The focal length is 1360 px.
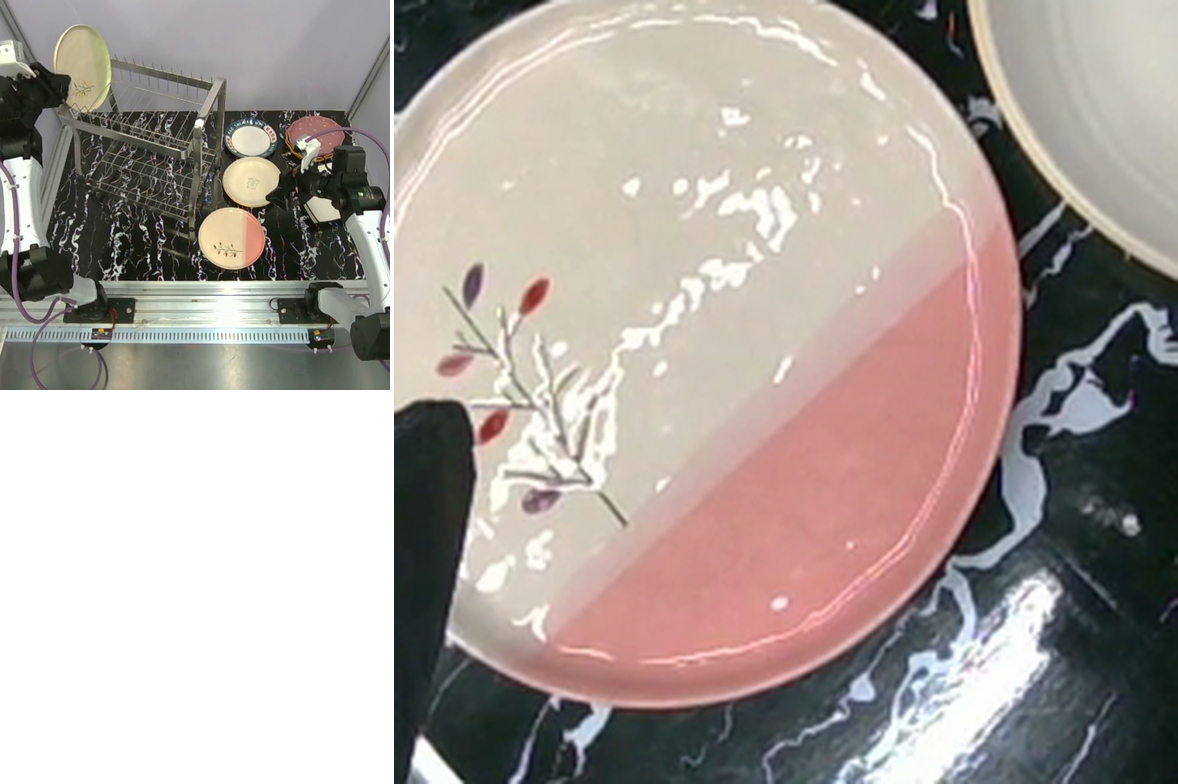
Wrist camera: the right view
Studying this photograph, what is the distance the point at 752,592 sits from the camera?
1.241 feet

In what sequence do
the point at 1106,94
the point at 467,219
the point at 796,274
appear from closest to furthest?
the point at 1106,94 < the point at 796,274 < the point at 467,219

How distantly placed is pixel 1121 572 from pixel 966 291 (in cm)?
8.5

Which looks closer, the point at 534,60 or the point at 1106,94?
the point at 1106,94

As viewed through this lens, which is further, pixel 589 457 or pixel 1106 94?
pixel 589 457

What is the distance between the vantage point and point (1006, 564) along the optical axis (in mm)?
369

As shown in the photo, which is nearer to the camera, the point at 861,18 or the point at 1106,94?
the point at 1106,94

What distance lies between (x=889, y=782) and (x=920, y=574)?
5.9 cm

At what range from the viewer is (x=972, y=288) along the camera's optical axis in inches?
14.37

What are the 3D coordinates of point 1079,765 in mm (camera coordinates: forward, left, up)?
(361, -77, -97)

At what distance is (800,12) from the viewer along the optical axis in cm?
37.9

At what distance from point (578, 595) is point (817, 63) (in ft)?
0.541

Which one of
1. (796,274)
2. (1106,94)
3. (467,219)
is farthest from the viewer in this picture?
(467,219)

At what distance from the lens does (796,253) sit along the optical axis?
1.256ft

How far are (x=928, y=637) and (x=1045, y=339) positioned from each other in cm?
8.7

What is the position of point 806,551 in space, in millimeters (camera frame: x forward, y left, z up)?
(375, -6, -43)

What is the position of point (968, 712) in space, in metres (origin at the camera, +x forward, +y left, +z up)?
(0.369, -0.049, -0.085)

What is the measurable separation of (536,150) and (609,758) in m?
0.177

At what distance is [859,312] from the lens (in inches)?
14.82

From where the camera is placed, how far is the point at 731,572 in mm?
380

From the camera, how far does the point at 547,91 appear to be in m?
0.406

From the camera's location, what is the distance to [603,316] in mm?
398
